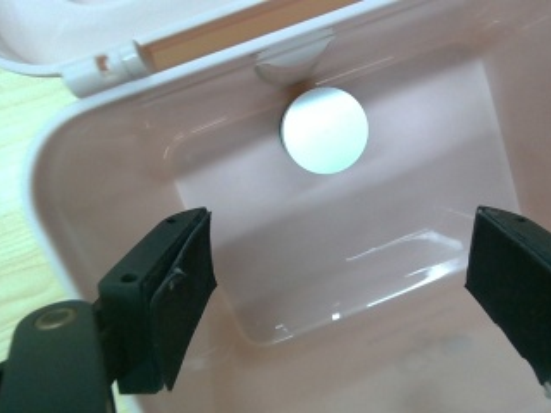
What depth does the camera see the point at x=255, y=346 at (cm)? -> Close to 24.9 centimeters.
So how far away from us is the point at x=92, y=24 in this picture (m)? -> Its depth is about 0.117 meters.
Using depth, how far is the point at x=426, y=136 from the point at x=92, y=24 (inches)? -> Looks like 7.4 inches.
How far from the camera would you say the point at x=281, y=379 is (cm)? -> Close to 21.8 centimeters.
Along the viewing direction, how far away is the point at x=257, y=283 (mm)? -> I'd estimate 243 millimeters.
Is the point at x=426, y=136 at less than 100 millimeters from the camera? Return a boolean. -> False
